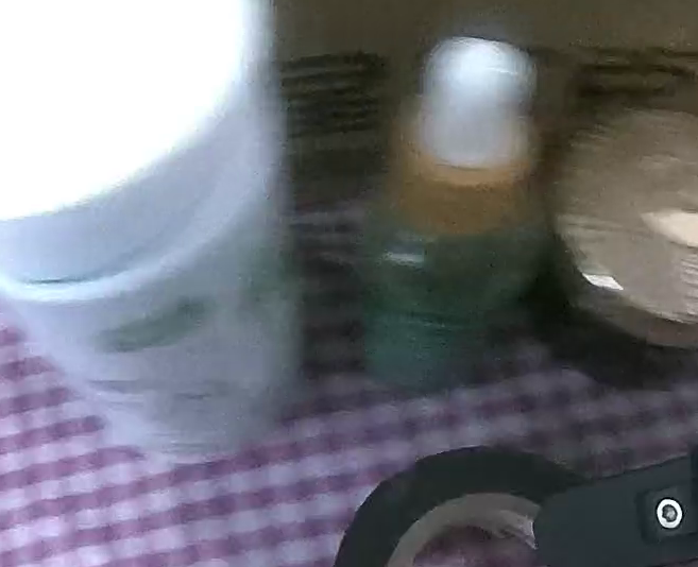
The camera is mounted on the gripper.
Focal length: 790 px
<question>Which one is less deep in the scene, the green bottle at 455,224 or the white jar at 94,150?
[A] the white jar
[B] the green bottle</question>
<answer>[A] the white jar</answer>
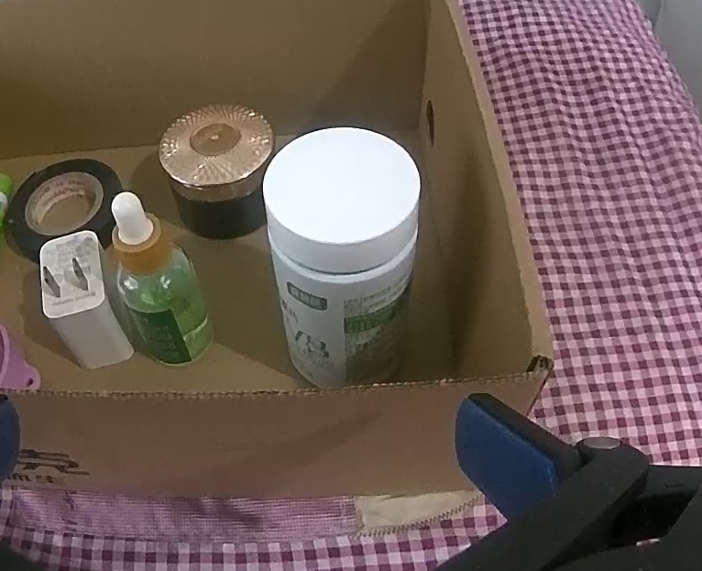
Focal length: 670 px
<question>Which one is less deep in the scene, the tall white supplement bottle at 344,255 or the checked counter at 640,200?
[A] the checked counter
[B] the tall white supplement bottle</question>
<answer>[B] the tall white supplement bottle</answer>
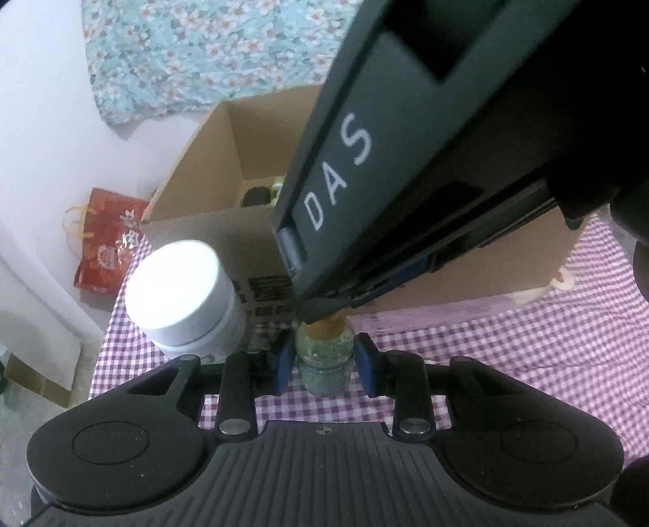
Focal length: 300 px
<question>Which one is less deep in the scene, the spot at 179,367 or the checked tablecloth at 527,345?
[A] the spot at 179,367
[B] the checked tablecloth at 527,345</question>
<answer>[A] the spot at 179,367</answer>
